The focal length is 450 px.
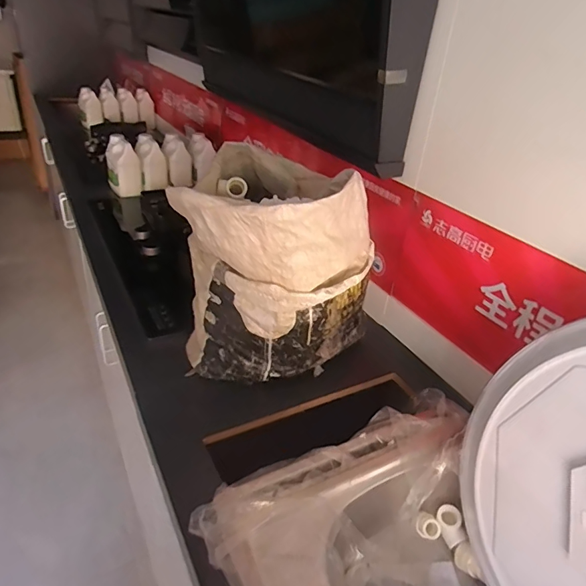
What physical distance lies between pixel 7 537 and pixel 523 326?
151.4cm

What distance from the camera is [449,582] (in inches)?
25.07

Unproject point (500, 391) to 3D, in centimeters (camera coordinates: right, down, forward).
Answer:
(27.1, 12.8, 58.9)

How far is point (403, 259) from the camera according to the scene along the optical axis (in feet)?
2.880

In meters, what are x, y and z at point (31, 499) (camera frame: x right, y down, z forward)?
(-0.838, 0.662, 1.422)

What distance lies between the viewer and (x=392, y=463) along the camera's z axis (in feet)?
2.084

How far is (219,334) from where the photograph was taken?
69.8 cm

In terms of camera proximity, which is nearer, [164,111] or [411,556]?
[411,556]

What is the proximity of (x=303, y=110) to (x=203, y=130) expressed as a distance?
1.283 ft

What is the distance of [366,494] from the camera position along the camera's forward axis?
0.617 meters

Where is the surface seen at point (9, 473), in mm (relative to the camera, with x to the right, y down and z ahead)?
(-954, 607, 1490)

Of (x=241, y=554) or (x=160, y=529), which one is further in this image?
(x=160, y=529)

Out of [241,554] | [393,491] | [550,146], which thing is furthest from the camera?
[550,146]

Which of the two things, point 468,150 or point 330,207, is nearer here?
point 330,207

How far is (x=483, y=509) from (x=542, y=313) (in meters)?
0.279

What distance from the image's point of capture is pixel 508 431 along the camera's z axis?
56.7 centimetres

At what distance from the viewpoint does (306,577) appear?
0.492 meters

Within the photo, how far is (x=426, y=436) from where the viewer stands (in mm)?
665

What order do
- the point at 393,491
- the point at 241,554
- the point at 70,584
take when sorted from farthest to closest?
the point at 70,584 → the point at 393,491 → the point at 241,554

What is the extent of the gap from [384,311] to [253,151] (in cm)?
43.9

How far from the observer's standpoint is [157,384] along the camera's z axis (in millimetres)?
755

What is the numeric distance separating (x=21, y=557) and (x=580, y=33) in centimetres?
176.7

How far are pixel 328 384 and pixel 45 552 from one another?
107.6cm
